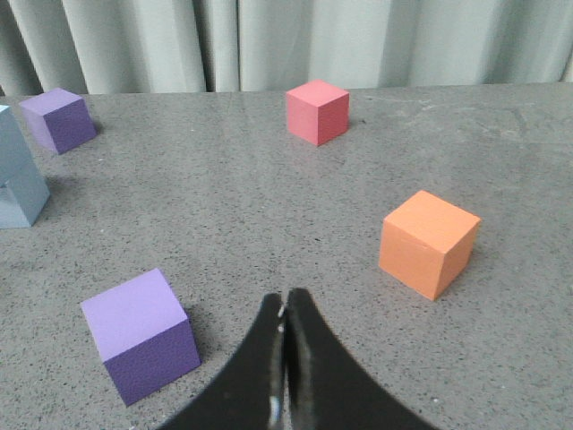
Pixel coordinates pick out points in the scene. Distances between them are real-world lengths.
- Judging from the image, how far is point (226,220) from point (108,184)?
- Measured in 3D, the distance from point (226,220) to point (108,184) is 16.7 cm.
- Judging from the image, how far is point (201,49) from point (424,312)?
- Measured in 3D, the distance from point (201,49) to point (424,312) is 54.4 cm.
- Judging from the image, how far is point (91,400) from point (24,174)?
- Measured in 3D, the distance from point (91,400) to point (24,174) is 26.7 cm.
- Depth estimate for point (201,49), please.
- The depth of point (201,49) is 71.9 cm.
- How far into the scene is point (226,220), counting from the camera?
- Relative to the camera, point (226,220) sits at a depth of 48.5 cm.
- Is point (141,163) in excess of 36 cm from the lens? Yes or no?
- Yes.
